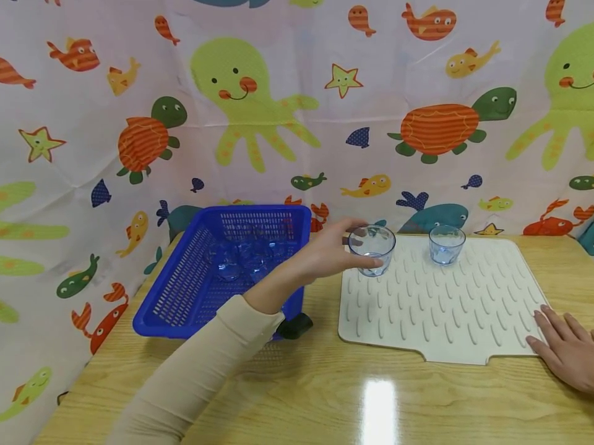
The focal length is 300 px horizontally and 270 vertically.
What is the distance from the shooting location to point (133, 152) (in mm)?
621

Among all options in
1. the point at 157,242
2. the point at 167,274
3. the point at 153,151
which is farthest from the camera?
the point at 157,242

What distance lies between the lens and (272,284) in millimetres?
366

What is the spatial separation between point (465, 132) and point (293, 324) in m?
0.492

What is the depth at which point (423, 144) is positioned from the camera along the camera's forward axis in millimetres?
564

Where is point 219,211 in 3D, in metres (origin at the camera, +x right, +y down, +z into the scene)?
(-0.184, -0.030, 0.748)

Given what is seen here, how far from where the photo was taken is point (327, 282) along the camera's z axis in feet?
2.077

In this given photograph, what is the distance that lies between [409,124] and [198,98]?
400 millimetres

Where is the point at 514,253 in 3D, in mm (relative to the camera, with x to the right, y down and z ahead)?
(489, 78, 627)

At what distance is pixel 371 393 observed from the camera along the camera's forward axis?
45.7 centimetres

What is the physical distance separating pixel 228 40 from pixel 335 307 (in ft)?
1.823

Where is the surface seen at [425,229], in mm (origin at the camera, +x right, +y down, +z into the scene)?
(316, 19, 711)

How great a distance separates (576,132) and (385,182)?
1.175 ft

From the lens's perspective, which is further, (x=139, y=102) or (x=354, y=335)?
(x=139, y=102)

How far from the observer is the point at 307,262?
0.383m

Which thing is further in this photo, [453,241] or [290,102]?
[453,241]

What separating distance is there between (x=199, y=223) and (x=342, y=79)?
0.454 m

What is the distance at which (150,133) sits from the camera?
655 millimetres

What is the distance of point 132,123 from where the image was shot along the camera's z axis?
1.983 feet

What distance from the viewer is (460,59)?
46.0cm

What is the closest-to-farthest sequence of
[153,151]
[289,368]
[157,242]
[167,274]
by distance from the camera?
[289,368]
[167,274]
[153,151]
[157,242]

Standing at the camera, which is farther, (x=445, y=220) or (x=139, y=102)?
(x=445, y=220)

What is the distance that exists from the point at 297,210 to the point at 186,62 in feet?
1.225
